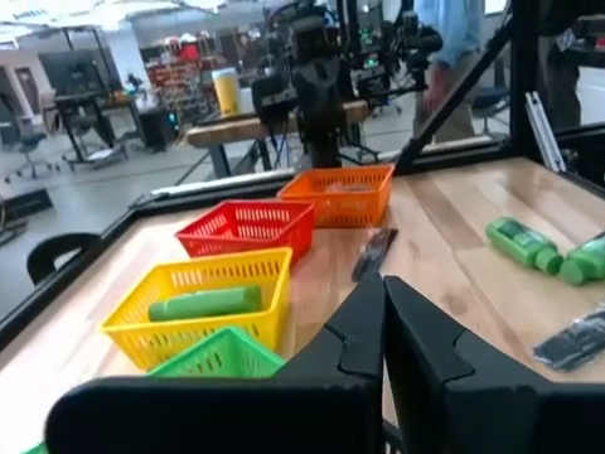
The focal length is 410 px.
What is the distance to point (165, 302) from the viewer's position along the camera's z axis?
44.9 centimetres

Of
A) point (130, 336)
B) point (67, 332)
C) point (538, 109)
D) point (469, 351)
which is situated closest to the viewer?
point (469, 351)

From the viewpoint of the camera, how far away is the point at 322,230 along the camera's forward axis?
696mm

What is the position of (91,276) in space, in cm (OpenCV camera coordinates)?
(-34.4, 8.2, 70.4)

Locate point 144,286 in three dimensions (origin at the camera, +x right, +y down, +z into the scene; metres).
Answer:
(-0.185, 0.071, 0.501)

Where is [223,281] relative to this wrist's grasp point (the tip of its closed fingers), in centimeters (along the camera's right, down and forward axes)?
(-12.0, 4.9, 42.3)

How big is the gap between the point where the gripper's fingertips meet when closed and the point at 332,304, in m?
0.383

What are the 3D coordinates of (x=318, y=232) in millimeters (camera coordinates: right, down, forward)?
(28, 10, 687)

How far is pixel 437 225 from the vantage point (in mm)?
619

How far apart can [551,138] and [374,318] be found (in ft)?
2.774

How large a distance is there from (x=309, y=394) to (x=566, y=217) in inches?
25.42

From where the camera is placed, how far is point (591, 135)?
2.706 feet

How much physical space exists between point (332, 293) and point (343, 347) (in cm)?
44.6

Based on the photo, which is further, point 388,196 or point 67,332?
point 388,196

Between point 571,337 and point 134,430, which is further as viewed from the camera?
point 571,337

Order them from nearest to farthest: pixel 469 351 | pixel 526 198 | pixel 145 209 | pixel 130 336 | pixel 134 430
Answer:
pixel 134 430, pixel 469 351, pixel 130 336, pixel 526 198, pixel 145 209

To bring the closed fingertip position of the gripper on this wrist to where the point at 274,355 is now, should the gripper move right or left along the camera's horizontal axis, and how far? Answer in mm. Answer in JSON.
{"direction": "left", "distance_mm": 42}

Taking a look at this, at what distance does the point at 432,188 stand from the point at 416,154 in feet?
0.407

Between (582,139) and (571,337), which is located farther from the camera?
(582,139)

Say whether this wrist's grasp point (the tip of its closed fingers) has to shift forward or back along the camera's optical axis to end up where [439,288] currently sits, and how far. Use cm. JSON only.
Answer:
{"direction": "forward", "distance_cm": 35.6}

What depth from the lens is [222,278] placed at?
0.528 metres

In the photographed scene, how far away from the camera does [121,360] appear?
0.468m

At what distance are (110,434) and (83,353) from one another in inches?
20.94

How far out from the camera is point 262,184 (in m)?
0.969

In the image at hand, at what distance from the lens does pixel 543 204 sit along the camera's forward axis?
0.609 meters

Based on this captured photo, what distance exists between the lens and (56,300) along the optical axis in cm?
64.6

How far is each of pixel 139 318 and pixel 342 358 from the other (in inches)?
17.81
